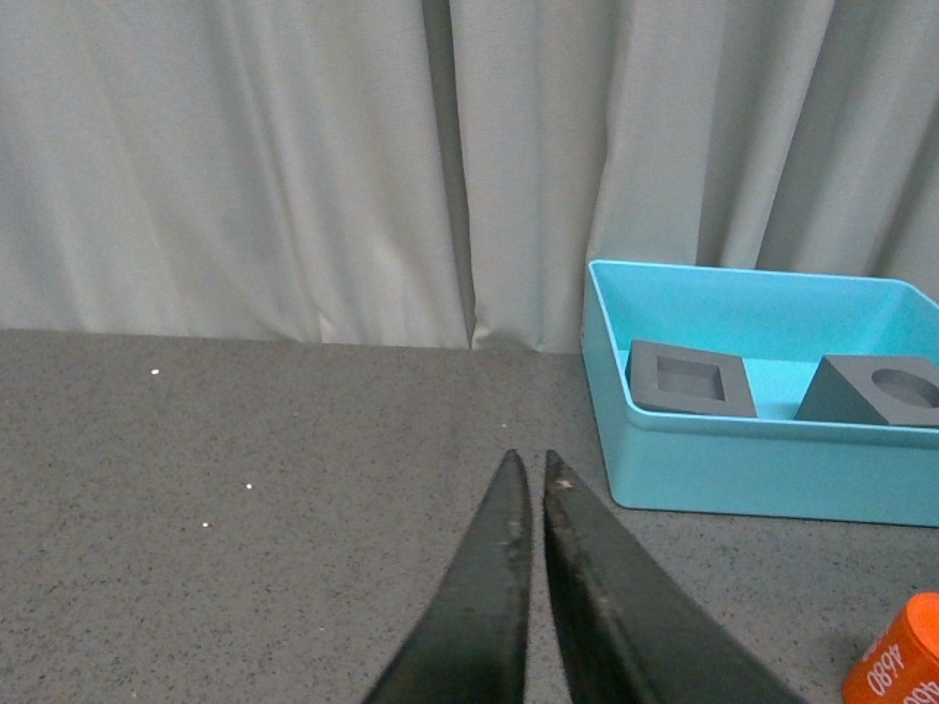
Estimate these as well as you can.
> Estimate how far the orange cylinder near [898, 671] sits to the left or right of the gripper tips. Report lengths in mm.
It comes to 208 millimeters to the right.
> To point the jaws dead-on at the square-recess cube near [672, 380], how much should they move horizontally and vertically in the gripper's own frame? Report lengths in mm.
It's 152 millimeters to the right and 179 millimeters down.
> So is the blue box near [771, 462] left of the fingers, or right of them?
Should be right.
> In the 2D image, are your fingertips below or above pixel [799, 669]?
In the 2D image, the fingertips are above pixel [799, 669].
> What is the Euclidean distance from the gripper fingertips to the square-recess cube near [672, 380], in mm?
Something like 394 millimeters.
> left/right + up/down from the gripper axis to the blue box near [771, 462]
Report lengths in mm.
Aligning the claw with the blue box near [771, 462] in gripper coordinates takes 201 millimeters to the right and 198 millimeters down.
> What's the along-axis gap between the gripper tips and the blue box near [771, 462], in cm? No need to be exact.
It's 24 centimeters.
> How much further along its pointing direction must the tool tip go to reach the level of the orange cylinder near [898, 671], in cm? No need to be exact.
Around 10 centimeters forward.
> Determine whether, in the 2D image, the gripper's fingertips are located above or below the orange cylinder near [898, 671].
The gripper's fingertips appear above the orange cylinder near [898, 671] in the 2D image.
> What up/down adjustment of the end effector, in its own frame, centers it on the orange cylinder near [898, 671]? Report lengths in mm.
The gripper's vertical error to the orange cylinder near [898, 671], expressed in its own frame, is 217 millimeters down.
